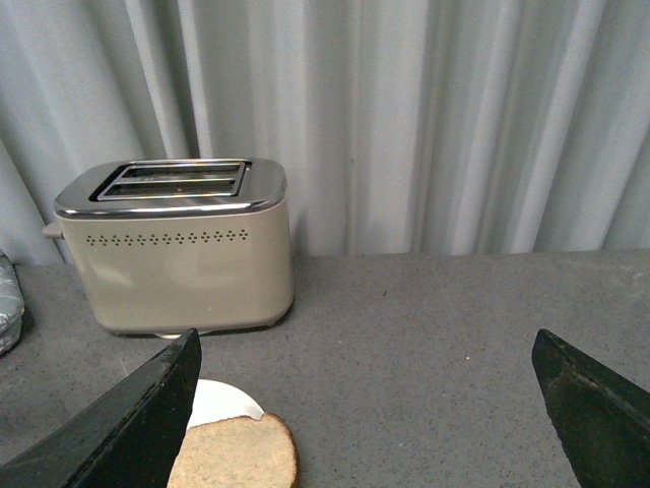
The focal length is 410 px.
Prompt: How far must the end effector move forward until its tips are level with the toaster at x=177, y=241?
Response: Only counting the approach direction, the toaster at x=177, y=241 is forward of the fingertip plane by 300 mm.

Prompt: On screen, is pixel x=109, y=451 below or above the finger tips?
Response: Pixel x=109, y=451 appears below the finger tips in the shot.

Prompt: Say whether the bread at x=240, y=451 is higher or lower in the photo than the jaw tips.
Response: The bread at x=240, y=451 is lower in the photo.

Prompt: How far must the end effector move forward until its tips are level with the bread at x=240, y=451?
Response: Only counting the approach direction, the bread at x=240, y=451 is forward of the fingertip plane by 140 mm.

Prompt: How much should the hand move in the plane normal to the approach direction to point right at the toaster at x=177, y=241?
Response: To line the gripper up with the toaster at x=177, y=241 in its own frame, it should move 167 mm left and 139 mm down.

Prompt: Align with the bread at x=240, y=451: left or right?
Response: To bring the tool in line with the bread at x=240, y=451, nudge it left.

